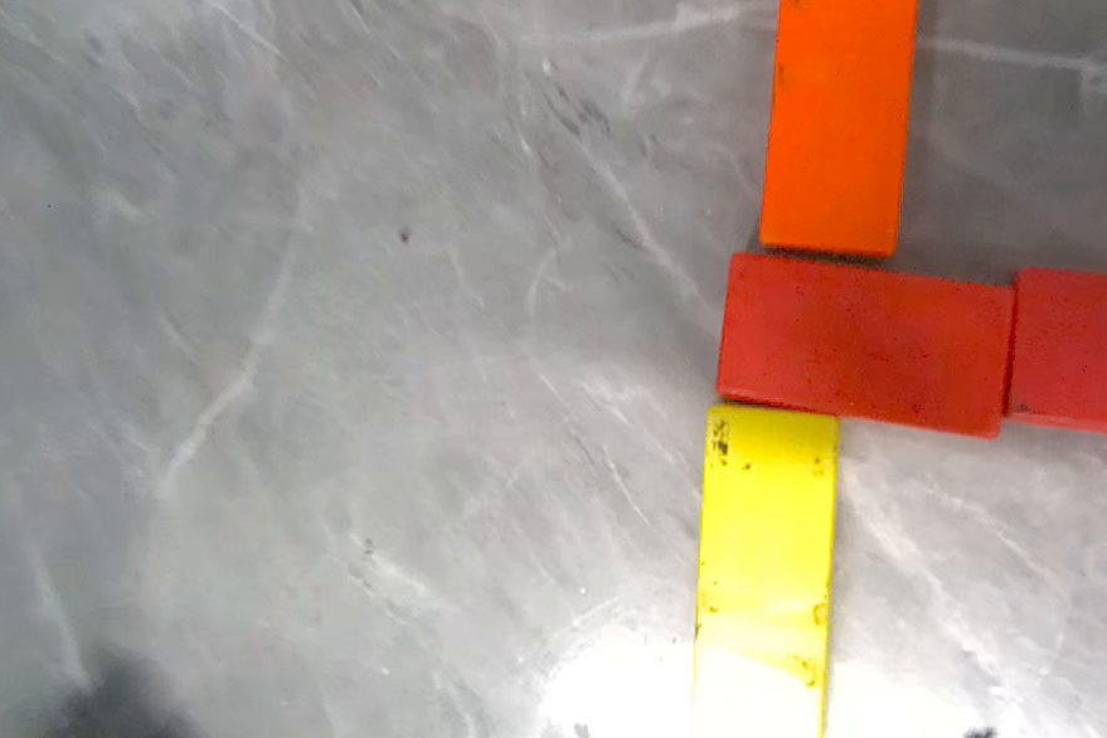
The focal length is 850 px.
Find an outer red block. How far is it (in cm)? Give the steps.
Position in the image: (849, 341)
Endpoints: (724, 322), (1006, 364)
Apparent size = √((1006 - 724)² + (364 - 322)²) = 285 px
Real size ≈ 5.8 cm
Depth = focal length × real size / apparent size = 850 × 5.8 / 285 = 17.3 cm
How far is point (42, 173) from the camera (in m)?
0.24
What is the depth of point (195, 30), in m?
0.23
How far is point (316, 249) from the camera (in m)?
0.22
